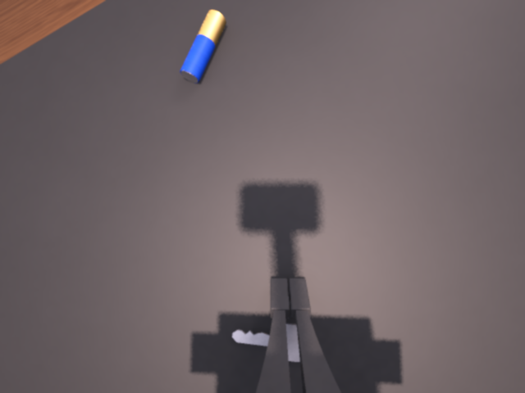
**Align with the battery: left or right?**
Left.

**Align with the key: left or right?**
Left.

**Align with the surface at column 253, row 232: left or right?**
Left.

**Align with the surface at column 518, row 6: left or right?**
Right.

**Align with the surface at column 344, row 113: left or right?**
Right.

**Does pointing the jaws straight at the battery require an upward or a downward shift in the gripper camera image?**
Up.

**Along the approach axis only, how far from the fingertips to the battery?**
Roughly 3.2 in.

